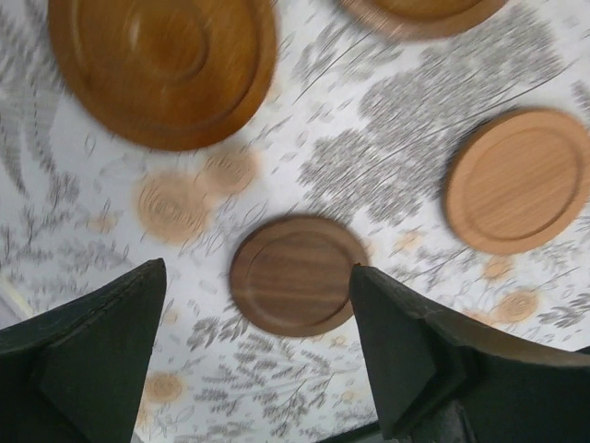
[INFO] sideways move to the orange-brown coaster at pixel (522, 175): Right 15 cm.
[INFO] fingers to the orange-brown coaster at pixel (522, 175) forward along the gripper's pointing direction: 9 cm.
